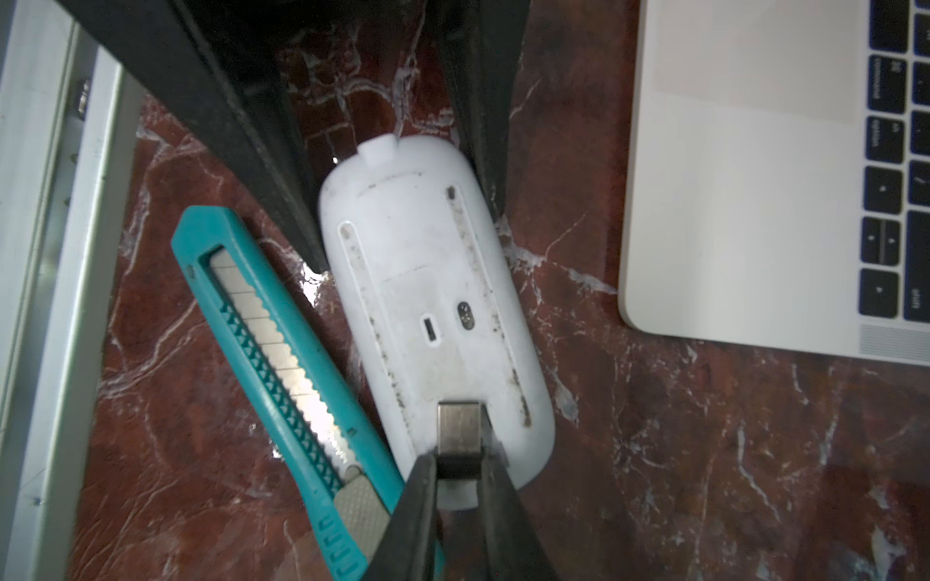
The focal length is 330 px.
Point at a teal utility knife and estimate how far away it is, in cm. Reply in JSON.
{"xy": [315, 420], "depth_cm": 11.2}
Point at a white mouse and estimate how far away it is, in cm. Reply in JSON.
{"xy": [424, 283], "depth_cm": 9.6}
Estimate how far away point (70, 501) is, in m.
0.11
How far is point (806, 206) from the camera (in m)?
0.12
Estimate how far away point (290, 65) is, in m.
0.12
